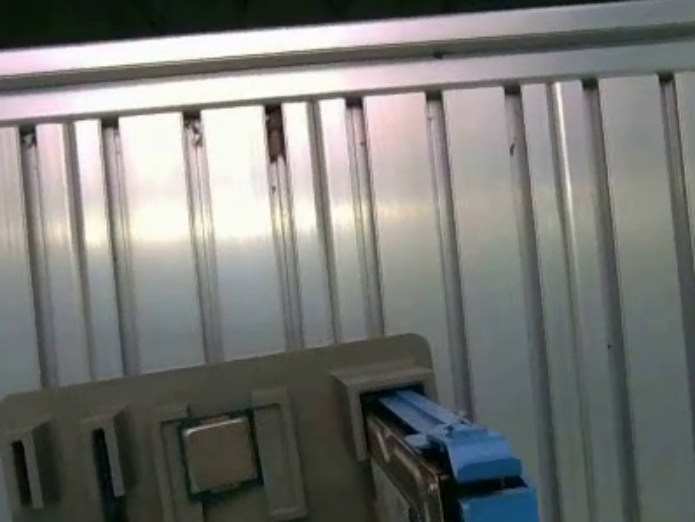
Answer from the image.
From the viewpoint of this photo, the spot at pixel (x=547, y=297) is 35.5 centimetres away.
The nearer to the camera, of the dark memory stick @ (x=121, y=521) and the disk @ (x=426, y=484), is the disk.
The segment joining the square silver chip @ (x=219, y=454) and the holder @ (x=236, y=379) has a length of 3.6 centimetres.
The distance from the camera to the square silver chip @ (x=219, y=454) comes out to 30.9 centimetres.
A string stretched from the spot at pixel (x=6, y=404) to the spot at pixel (x=285, y=395) would measure 13.2 centimetres.
